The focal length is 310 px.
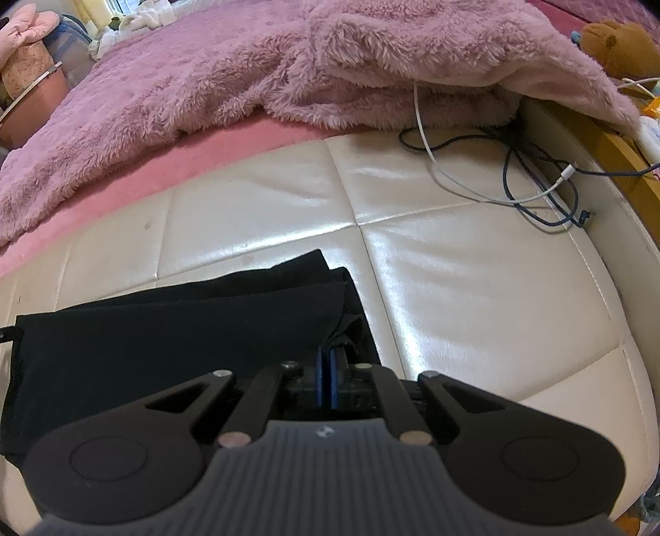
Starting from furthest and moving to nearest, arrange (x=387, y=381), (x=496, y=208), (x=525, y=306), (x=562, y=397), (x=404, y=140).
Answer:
(x=404, y=140) > (x=496, y=208) > (x=525, y=306) > (x=562, y=397) > (x=387, y=381)

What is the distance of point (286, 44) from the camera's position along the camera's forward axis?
0.951ft

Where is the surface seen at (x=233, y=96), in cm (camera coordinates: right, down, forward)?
(-13.0, -23.0, 32.8)

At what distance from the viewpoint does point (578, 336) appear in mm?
169

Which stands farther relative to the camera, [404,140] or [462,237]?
[404,140]

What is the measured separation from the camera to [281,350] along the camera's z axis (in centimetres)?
15.8

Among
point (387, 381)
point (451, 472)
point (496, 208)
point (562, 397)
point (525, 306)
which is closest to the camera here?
point (451, 472)

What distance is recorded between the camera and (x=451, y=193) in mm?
252

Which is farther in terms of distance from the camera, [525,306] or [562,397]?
[525,306]

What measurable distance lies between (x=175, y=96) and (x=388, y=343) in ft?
1.255

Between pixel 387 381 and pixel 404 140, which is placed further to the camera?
pixel 404 140

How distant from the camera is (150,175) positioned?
0.336 meters

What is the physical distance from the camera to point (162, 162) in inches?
13.44

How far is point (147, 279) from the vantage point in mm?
246

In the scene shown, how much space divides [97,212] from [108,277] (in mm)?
151

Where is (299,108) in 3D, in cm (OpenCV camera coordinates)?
(-4.2, -19.9, 32.4)

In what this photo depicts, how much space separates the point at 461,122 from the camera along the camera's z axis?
29.8 cm

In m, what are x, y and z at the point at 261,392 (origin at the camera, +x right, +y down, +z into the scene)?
(-0.020, 0.031, 0.076)

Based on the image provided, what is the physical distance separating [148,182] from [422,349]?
1.222ft

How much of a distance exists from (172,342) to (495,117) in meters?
0.389

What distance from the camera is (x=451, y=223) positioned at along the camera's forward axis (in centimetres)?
23.4

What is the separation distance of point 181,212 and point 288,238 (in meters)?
0.133
